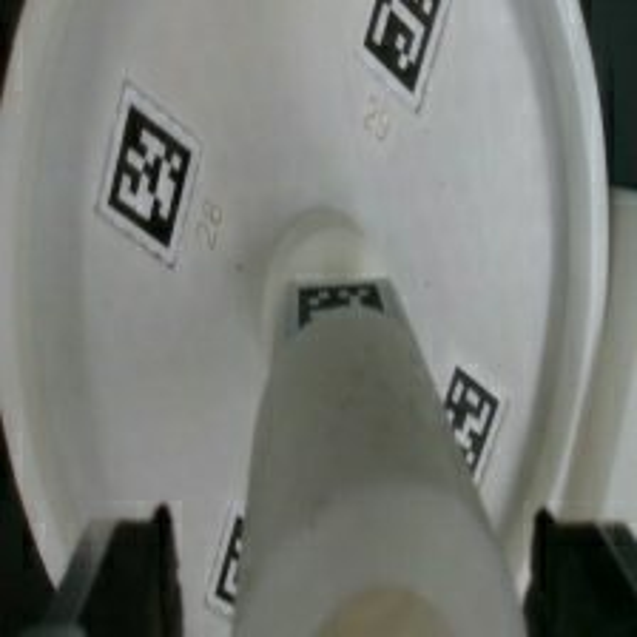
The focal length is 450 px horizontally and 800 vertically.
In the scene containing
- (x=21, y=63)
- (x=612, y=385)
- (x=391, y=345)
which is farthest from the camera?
(x=612, y=385)

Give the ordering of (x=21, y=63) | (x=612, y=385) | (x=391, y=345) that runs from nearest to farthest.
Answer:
(x=391, y=345)
(x=21, y=63)
(x=612, y=385)

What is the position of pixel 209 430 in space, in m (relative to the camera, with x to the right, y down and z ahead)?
(-0.041, 0.024, 0.162)

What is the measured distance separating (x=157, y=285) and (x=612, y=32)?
0.568 ft

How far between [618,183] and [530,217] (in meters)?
0.038

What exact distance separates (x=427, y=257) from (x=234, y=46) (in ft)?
0.260

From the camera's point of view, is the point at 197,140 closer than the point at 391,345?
No

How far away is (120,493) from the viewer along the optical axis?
0.160 metres

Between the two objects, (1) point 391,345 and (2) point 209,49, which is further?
(2) point 209,49

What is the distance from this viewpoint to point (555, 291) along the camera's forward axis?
0.173 metres

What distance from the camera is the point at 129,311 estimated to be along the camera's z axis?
152 mm

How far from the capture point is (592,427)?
0.165 meters

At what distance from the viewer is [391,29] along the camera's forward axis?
0.499ft

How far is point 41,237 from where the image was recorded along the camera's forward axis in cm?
14.4

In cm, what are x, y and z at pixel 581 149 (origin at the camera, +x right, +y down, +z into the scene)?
(9.2, -3.3, 16.0)

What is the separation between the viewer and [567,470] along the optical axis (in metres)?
0.171

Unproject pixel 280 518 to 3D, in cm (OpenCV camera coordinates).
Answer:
(-0.6, 1.6, 6.1)

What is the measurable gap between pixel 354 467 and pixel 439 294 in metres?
0.116

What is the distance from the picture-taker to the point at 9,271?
14.3cm

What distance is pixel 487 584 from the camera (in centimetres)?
6.0

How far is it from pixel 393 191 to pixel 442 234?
0.021 meters

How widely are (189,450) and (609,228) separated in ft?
0.532
